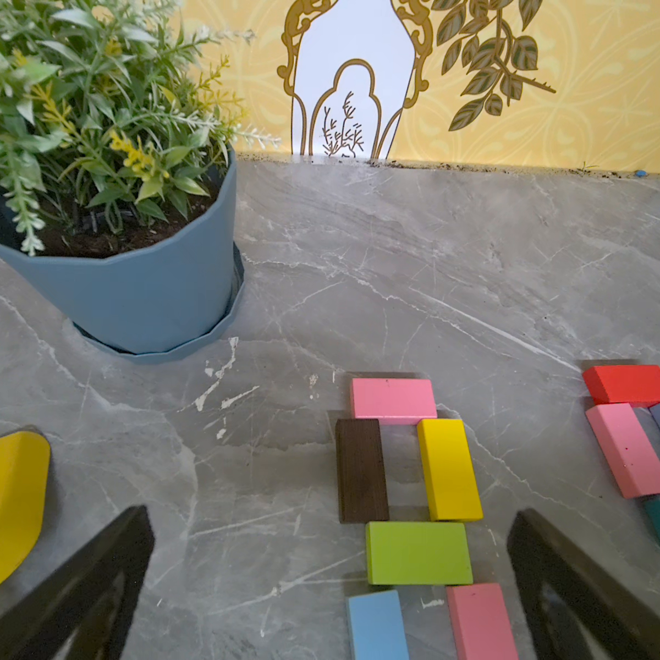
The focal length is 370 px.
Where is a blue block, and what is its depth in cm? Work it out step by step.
Location: (375, 627)
Edges: (349, 632), (403, 624)
Size in the image = sqrt((403 - 349)^2 + (632 - 624)^2) = 55 px
True size: about 2.9 cm
Depth = focal length * true size / size in the image = 370 * 2.9 / 55 = 19.5 cm
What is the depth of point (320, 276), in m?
0.338
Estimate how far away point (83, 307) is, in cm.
19.5
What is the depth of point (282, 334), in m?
0.301
